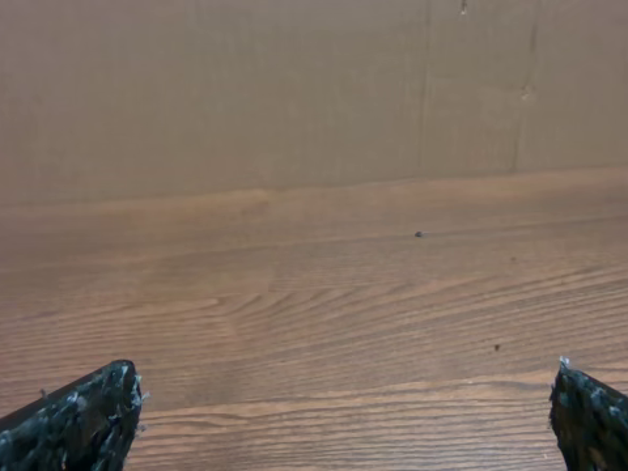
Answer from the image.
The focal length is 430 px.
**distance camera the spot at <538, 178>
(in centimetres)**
59.1 centimetres

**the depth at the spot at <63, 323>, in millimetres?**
395 millimetres

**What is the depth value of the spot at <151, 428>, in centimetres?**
29.0 centimetres

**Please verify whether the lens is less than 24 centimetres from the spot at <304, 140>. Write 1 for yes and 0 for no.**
0

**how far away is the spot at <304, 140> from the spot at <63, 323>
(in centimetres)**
35.7 centimetres

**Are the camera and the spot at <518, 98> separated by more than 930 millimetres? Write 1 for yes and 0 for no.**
0

